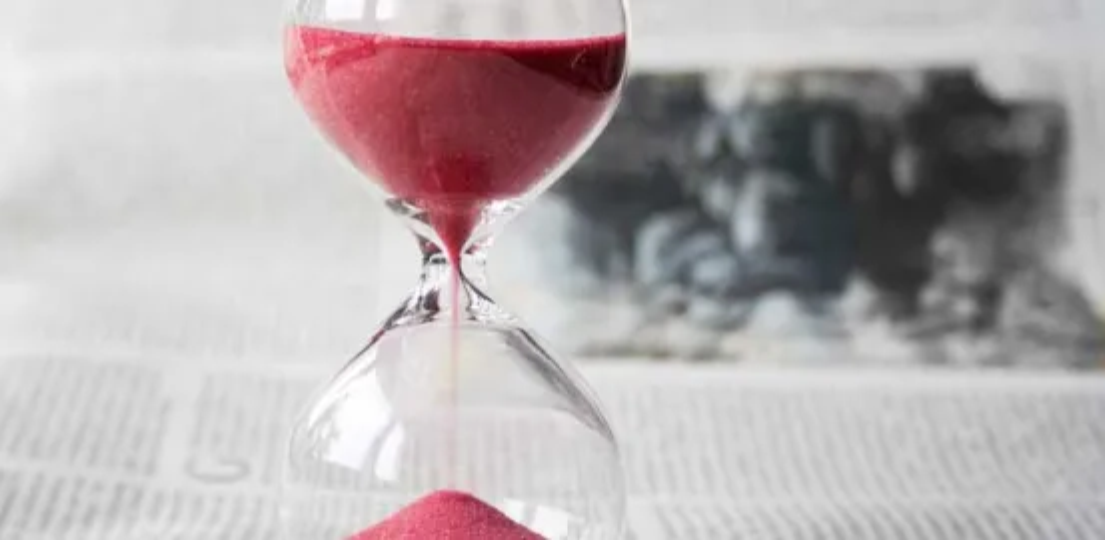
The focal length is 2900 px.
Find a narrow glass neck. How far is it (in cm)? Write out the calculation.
Pixel: (450, 289)
Edge pixels: (392, 317), (486, 277)
Size in the image = √((486 − 392)² + (317 − 277)²) = 102 px
Physical size ≈ 1.7 cm
Depth = focal length × physical size / size in the image = 2900 × 1.7 / 102 = 48.3 cm
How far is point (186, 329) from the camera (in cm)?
70.4
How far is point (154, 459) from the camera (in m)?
0.64
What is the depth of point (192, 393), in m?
0.68
